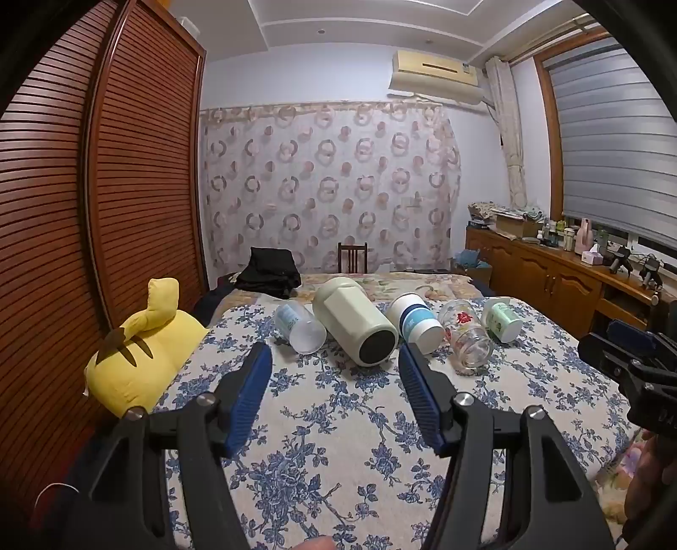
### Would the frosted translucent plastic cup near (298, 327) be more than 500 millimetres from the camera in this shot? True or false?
false

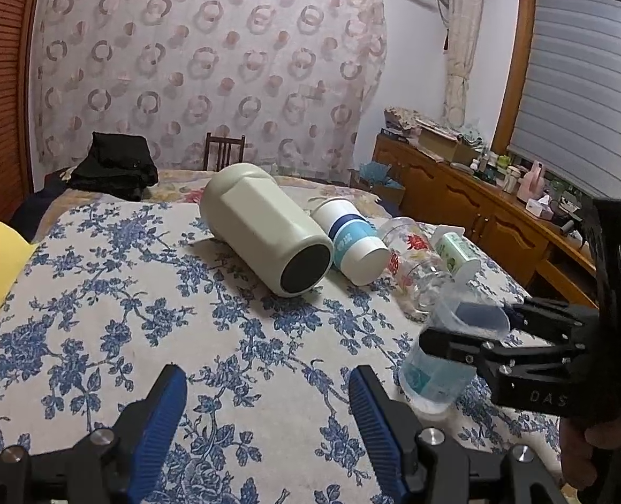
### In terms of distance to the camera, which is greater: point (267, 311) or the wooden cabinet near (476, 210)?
the wooden cabinet near (476, 210)

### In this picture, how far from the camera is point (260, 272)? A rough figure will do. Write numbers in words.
two hundred seventy-nine millimetres

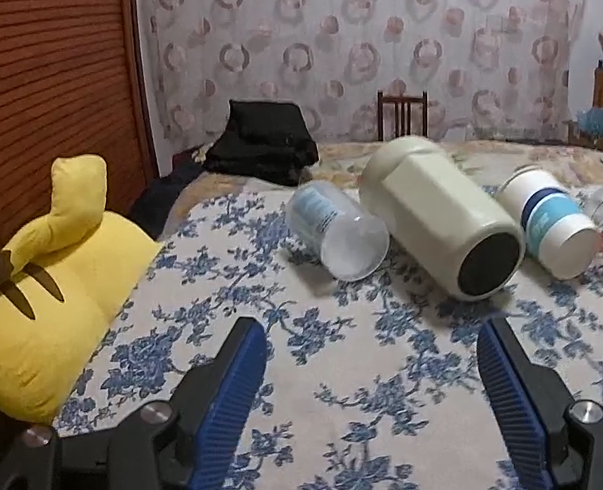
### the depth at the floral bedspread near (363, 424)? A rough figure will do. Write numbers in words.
two hundred seventeen millimetres

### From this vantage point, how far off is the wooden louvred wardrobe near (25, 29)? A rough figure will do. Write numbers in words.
six hundred seventy-three millimetres

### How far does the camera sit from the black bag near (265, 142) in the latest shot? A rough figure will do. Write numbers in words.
one thousand two hundred sixty-eight millimetres

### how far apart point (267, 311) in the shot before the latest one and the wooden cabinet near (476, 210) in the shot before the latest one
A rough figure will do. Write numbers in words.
one thousand five hundred fifty-nine millimetres

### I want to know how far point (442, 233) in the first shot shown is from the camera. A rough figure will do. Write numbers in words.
two thousand one hundred sixty-six millimetres

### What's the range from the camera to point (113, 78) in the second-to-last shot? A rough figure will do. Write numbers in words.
one thousand five hundred twenty-one millimetres

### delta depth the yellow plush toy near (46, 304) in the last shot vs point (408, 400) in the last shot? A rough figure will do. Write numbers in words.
two hundred eighty-five millimetres

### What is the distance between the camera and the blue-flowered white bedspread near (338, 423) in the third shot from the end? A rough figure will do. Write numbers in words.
two hundred forty-three millimetres

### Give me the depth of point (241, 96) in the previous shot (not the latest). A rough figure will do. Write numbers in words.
one thousand eight hundred eighty-eight millimetres

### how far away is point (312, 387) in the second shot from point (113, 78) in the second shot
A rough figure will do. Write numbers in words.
two thousand ninety-five millimetres

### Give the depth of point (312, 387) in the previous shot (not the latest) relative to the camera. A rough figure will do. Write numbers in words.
two hundred seventeen millimetres

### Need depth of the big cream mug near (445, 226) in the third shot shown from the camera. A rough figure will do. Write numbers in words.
two hundred seventy-six millimetres

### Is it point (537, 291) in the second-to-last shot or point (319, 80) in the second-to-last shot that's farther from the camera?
point (319, 80) in the second-to-last shot

